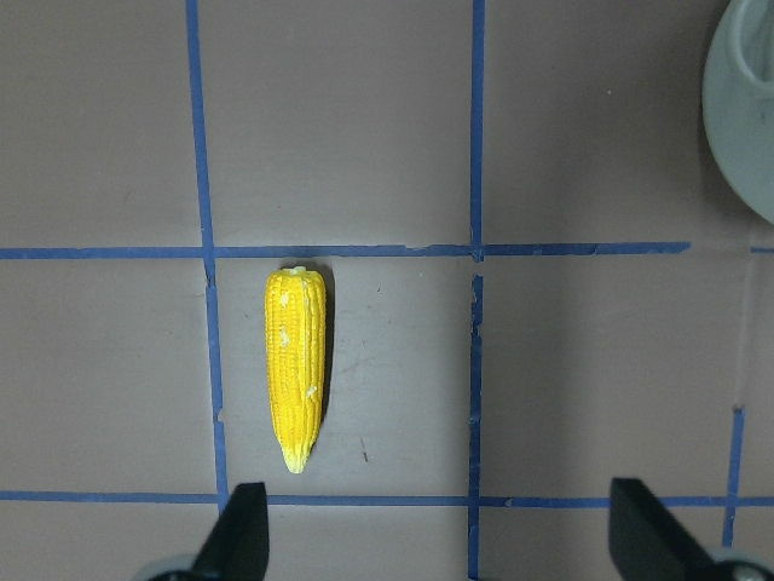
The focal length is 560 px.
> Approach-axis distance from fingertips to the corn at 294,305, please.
The corn at 294,305: 30.9 centimeters.
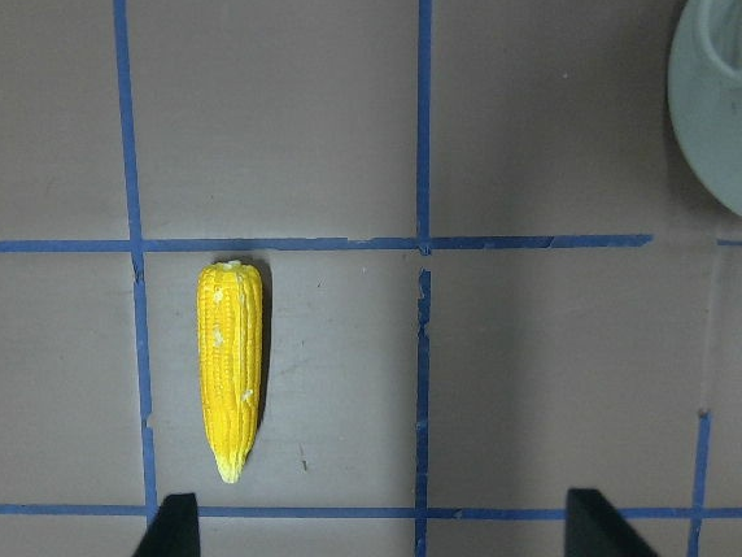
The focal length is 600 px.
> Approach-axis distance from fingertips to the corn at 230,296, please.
The corn at 230,296: 30.9 centimeters.
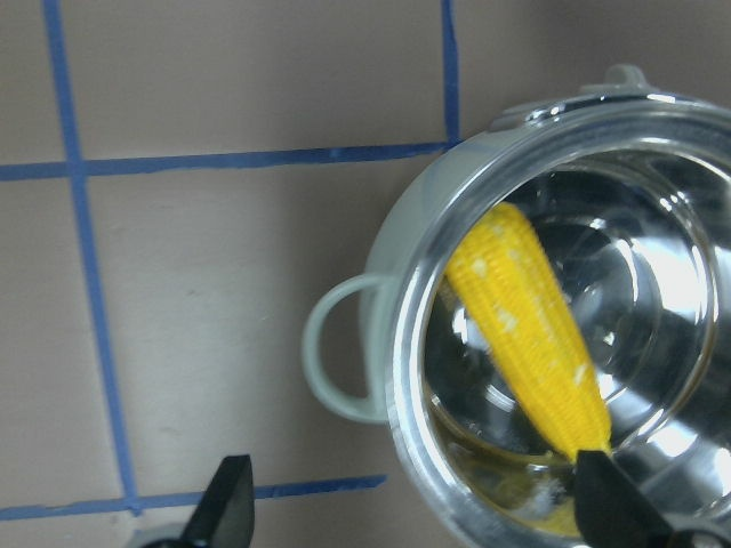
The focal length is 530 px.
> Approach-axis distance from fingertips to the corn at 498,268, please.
The corn at 498,268: 16.0 centimeters.
